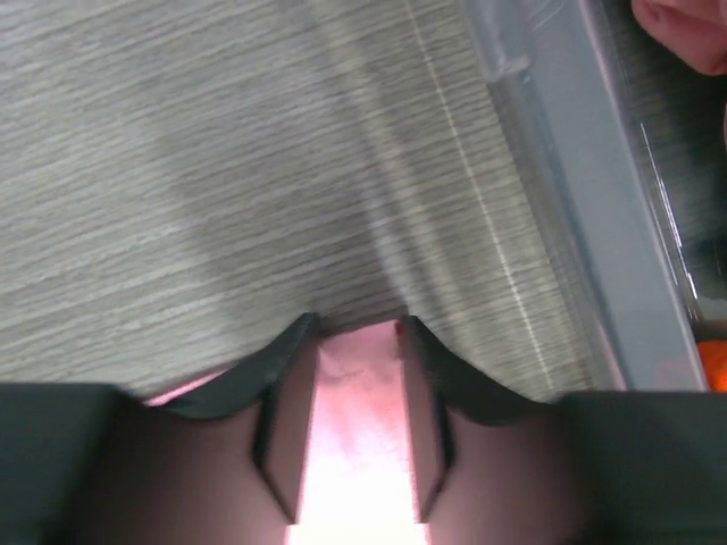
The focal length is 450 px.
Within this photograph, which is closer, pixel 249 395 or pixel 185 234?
pixel 249 395

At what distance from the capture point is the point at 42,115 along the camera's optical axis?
137 millimetres

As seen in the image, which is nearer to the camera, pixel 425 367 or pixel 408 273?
pixel 425 367

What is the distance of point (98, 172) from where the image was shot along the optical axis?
5.54 inches

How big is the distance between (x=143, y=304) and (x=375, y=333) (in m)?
0.08

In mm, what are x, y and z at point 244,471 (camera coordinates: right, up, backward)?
(-17, -28, -61)

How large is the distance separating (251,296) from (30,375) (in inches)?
3.30

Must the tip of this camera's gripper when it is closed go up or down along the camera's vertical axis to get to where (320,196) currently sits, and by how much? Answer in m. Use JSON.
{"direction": "up", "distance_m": 0.042}

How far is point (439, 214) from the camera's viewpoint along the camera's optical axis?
147 millimetres

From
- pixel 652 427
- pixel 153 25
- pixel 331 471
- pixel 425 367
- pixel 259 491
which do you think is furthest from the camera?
pixel 331 471

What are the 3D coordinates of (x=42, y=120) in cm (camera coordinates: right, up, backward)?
(-10.1, 4.7, -13.7)

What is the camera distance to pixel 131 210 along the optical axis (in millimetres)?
144

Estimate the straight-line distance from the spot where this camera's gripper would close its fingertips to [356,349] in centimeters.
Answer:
1.1

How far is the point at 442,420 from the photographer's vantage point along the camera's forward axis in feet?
0.22

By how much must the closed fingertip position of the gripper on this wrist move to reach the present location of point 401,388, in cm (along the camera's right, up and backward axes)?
(1.6, -2.4, -0.9)

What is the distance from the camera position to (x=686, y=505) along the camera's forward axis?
3.0 centimetres

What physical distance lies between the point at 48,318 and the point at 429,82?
14.9 centimetres

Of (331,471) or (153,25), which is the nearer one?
(153,25)

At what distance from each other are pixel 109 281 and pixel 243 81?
79 millimetres

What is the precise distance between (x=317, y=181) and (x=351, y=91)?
3.0 centimetres

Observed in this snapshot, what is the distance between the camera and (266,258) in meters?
0.15

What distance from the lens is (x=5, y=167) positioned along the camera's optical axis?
0.459 feet

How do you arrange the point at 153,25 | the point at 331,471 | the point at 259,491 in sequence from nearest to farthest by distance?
the point at 259,491, the point at 153,25, the point at 331,471

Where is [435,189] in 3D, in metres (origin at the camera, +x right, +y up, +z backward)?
(0.023, 0.027, -0.145)

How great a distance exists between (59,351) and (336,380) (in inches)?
3.81

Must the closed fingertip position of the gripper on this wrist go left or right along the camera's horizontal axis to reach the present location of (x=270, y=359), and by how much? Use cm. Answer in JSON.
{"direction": "left", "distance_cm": 1.8}

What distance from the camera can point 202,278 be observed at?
14.9 centimetres
